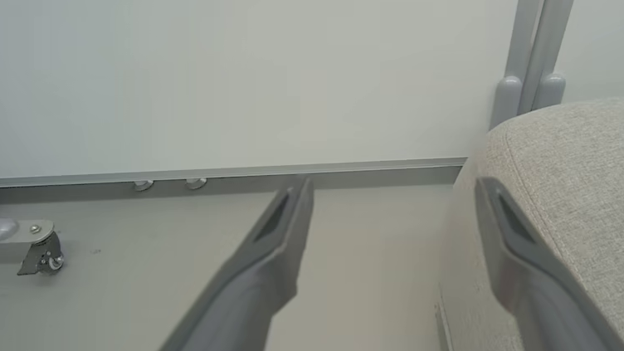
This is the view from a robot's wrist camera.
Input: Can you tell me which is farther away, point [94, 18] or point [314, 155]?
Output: Point [314, 155], it's more distant.
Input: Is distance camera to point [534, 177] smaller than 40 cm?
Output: yes
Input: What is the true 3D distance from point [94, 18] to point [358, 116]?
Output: Just about 37.1 cm.
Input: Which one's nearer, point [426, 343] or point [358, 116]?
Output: Point [426, 343] is closer to the camera.
